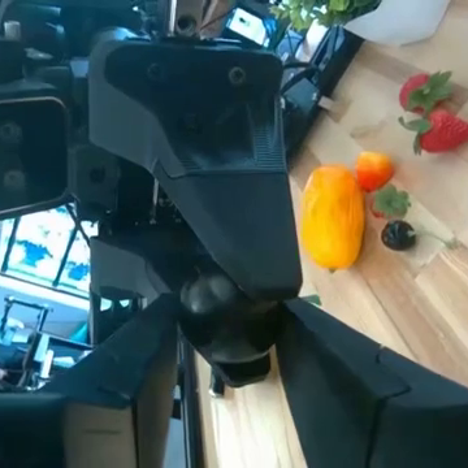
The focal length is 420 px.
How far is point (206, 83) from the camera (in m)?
0.12
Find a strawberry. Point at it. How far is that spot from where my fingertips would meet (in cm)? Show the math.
Where the fingertips would meet: pixel (232, 311), depth ≈ 11.0 cm
Strawberry: pixel (443, 130), depth ≈ 30.9 cm
Forward = object depth - fingertip depth = 30.9 - 11.0 = 19.9 cm
Right of the fingertips ≈ 17.5 cm
Down from the fingertips ≈ -9.9 cm
Straight-line distance = sqrt(forward^2 + right^2 + down^2) = sqrt(19.9^2 + 17.5^2 + (-9.9)^2) = 28.3 cm
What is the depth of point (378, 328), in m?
0.33
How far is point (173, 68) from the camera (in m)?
0.12
